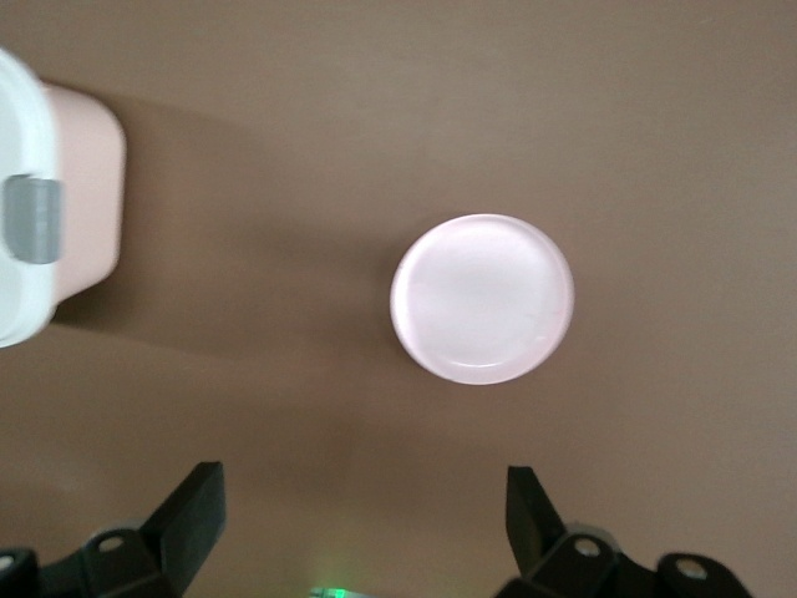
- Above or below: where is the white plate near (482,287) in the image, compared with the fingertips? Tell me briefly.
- The white plate near (482,287) appears above the fingertips in the image.
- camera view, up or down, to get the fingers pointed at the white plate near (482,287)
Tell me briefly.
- Camera frame says up.
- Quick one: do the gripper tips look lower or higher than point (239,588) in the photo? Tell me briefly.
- The gripper tips are higher in the photo.
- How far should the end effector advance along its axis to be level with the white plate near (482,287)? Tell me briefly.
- 14.1 inches in the pointing direction.
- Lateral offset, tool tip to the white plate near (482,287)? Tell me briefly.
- For the white plate near (482,287): 4.0 inches right.
